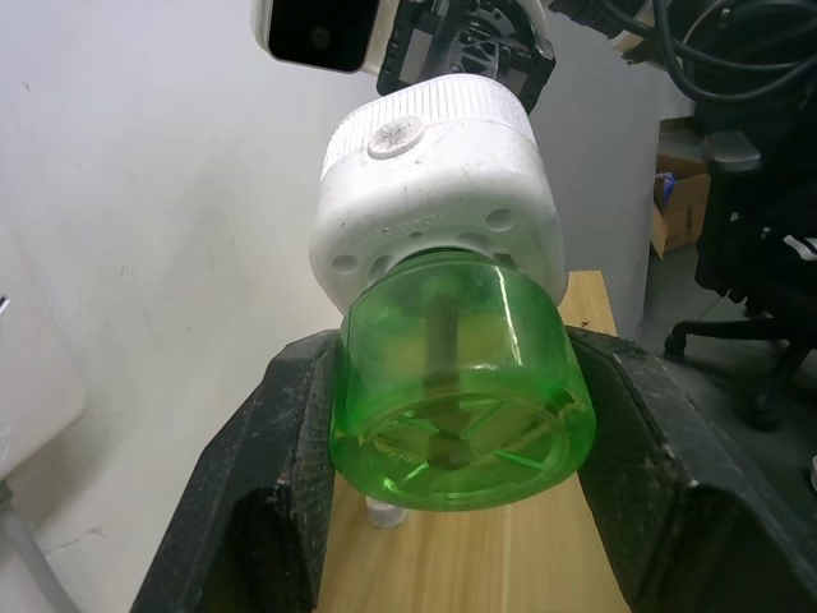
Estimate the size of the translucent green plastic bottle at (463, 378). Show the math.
Physical size ≈ 4.5 cm
Endpoints: (463, 252), (463, 508)
Apparent size = 508 − 252 = 256 px
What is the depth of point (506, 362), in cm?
7.1
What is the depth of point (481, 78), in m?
0.114
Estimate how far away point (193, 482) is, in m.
0.061
